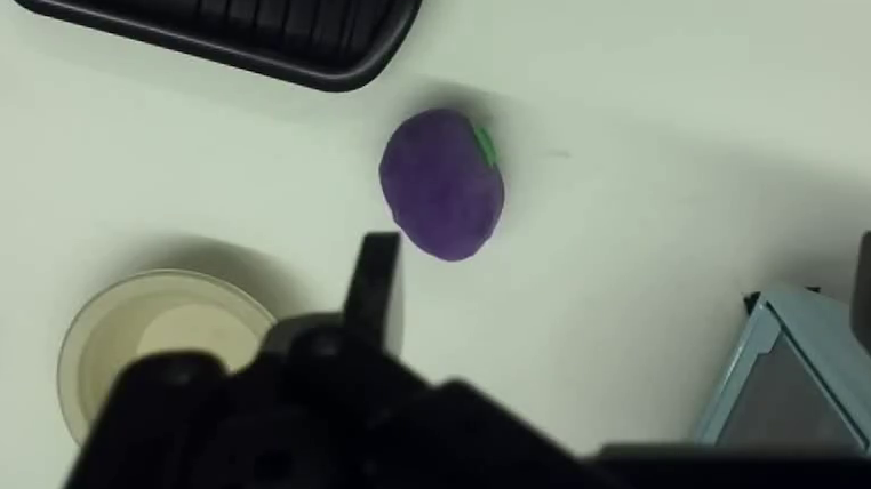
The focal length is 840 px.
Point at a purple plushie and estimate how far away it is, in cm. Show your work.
Pixel: (438, 163)
Endpoints: (416, 116), (471, 255)
Span in pixels = √((471 - 416)² + (255 - 116)²) = 149 px
Real span ≈ 8.4 cm
Depth = focal length · real span / span in pixels = 840 · 8.4 / 149 = 47.4 cm
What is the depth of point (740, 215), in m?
0.507
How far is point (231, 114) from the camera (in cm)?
51.6
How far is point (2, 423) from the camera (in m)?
0.576
